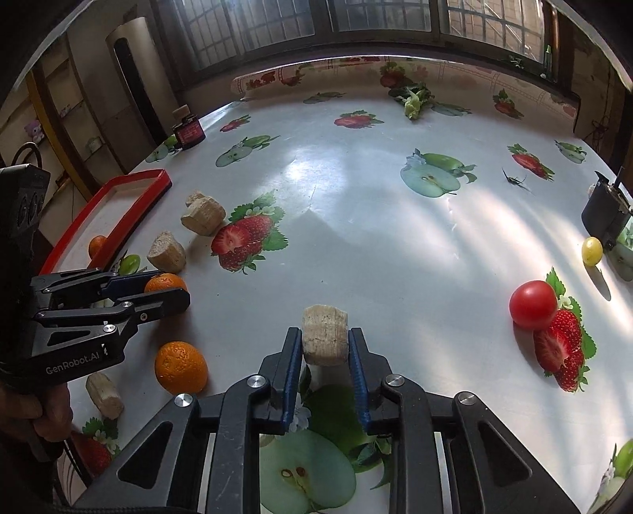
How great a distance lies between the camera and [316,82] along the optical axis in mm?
461

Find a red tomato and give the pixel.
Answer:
(532, 305)

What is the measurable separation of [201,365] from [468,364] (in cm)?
15.5

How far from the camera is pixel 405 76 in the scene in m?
0.40

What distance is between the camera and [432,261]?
15.7 centimetres

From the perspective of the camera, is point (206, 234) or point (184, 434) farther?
point (206, 234)

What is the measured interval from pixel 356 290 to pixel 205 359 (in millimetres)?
111

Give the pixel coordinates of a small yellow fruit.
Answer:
(592, 250)

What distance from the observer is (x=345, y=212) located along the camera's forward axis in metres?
0.20

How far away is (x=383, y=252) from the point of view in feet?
0.55

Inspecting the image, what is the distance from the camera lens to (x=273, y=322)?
0.494 feet

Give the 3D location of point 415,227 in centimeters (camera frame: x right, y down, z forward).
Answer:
(7.1, -3.5, 17.7)

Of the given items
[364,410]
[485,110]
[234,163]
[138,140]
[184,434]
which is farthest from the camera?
[138,140]

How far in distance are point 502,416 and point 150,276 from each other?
257 mm

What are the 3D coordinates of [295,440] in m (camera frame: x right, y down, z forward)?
(-0.015, 0.090, 0.107)

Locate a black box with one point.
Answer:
(603, 216)

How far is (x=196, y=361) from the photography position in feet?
0.40

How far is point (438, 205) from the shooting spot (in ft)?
0.62

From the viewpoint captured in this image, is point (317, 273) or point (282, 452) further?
point (317, 273)

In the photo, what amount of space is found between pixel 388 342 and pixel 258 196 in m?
0.19
